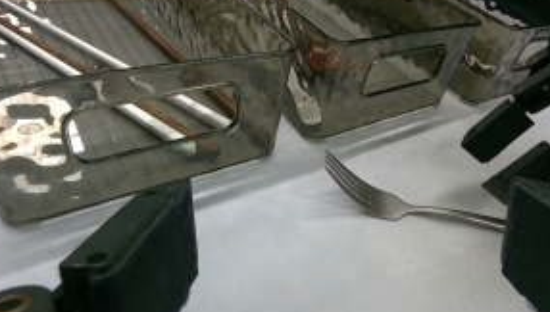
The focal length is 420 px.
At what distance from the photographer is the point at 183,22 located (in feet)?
1.154

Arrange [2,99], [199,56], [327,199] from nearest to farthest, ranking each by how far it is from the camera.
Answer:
1. [2,99]
2. [327,199]
3. [199,56]

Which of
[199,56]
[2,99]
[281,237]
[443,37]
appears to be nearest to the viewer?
[2,99]

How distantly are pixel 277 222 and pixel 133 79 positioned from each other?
104 mm

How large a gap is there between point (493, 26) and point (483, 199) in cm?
15.4

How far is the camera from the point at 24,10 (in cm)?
35.6

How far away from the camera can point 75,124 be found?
26.7 cm

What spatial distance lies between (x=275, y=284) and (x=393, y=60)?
271mm

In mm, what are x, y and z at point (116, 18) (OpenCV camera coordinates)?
(-136, -119, 381)

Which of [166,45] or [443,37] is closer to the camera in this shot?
[443,37]

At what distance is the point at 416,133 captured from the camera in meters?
0.321

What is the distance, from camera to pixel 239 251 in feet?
0.707

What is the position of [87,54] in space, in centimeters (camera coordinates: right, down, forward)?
(-13.7, -7.4, 32.6)

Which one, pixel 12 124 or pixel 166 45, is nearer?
pixel 12 124

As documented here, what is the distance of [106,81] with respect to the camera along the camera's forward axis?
182mm

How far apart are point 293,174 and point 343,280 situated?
7.9cm

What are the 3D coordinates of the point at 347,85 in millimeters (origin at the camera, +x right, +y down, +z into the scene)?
(47, -45, 270)

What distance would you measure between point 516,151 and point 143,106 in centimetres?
28.8

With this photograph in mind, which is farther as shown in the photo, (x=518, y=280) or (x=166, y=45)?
(x=166, y=45)

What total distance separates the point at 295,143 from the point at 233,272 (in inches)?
4.40

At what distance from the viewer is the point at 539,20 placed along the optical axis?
1.405ft

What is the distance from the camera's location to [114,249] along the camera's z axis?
68 mm

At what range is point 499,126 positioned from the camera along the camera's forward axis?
24.6 centimetres
